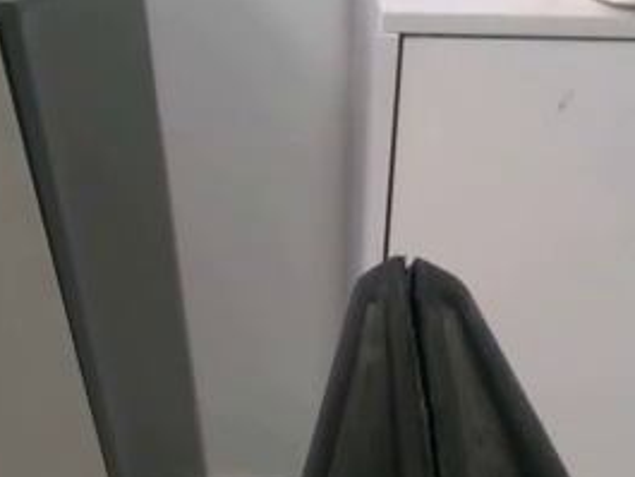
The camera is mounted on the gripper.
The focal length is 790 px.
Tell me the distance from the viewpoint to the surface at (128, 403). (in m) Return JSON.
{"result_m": 0.619}
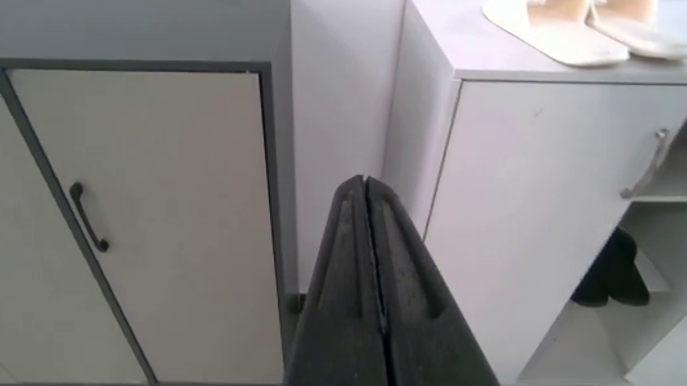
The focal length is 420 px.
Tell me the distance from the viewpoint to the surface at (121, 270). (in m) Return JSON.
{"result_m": 0.589}
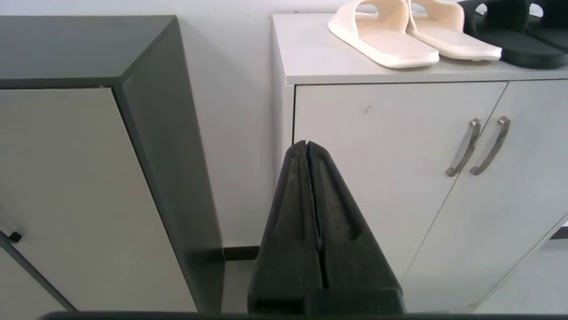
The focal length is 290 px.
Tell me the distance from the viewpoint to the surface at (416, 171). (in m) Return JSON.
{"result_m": 0.441}
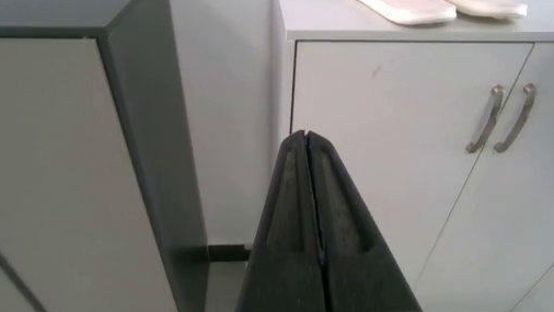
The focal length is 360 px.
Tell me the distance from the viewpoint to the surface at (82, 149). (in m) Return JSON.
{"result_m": 0.443}
